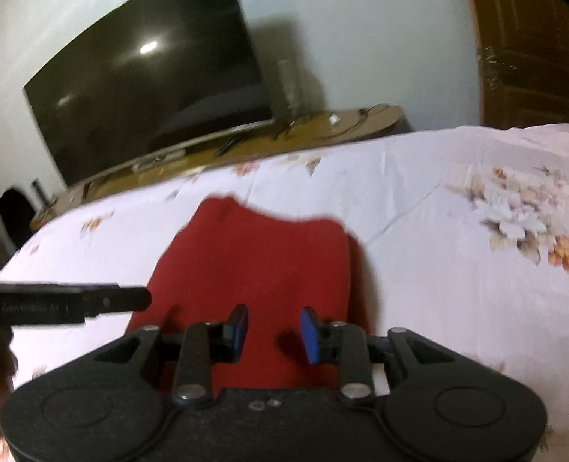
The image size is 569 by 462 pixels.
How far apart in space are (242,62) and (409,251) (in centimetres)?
86.5

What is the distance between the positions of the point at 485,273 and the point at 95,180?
1.554 meters

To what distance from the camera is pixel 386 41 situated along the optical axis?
0.933 meters

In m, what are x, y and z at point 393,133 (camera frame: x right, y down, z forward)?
(0.404, -0.362, 0.936)

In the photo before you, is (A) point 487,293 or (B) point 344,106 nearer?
(A) point 487,293

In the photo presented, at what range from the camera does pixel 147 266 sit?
384 millimetres

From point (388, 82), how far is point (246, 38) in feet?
2.087

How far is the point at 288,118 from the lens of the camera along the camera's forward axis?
1077 millimetres

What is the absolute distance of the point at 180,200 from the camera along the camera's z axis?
0.542 metres

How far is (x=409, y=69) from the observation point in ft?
3.256

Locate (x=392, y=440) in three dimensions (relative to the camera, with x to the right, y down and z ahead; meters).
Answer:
(0.021, 0.039, 0.039)

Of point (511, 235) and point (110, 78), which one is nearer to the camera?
point (511, 235)

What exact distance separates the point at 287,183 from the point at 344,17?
942 mm

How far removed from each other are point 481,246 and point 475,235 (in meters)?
0.020

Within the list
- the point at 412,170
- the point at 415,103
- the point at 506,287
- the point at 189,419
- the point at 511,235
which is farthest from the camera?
the point at 415,103

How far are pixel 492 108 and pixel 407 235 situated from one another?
1.121m

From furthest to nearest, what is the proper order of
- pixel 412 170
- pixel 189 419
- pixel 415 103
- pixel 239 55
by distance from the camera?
pixel 415 103 → pixel 239 55 → pixel 412 170 → pixel 189 419

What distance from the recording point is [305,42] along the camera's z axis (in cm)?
98.4

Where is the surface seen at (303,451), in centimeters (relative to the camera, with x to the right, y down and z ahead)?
(0.4, 3.9, 3.8)

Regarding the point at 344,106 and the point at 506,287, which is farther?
the point at 344,106

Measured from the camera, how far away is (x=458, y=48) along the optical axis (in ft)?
2.874

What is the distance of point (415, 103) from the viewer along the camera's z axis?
42.63 inches

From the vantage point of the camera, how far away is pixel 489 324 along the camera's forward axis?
0.192m
